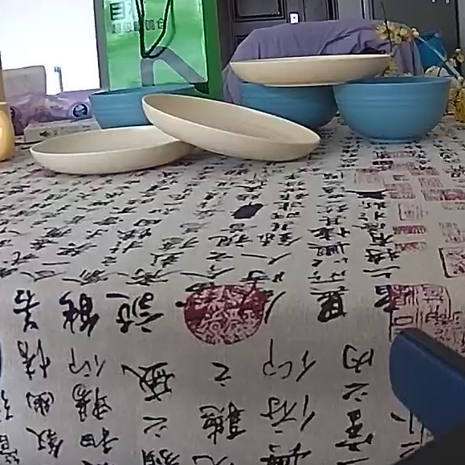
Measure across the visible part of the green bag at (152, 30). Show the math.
Physical span ≈ 18.5 cm
Edges: (105, 34), (217, 26)
Span in pixels = √((217 − 105)² + (34 − 26)²) = 112 px
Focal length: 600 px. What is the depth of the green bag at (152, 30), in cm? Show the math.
Depth = focal length × physical span / span in pixels = 600 × 18.5 / 112 = 99.1 cm
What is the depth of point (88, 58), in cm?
320.3
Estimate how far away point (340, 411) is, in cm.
27.6
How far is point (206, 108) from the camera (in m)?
0.72
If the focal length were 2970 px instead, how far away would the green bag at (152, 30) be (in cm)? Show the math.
Depth = focal length × physical span / span in pixels = 2970 × 18.5 / 112 = 490.6 cm
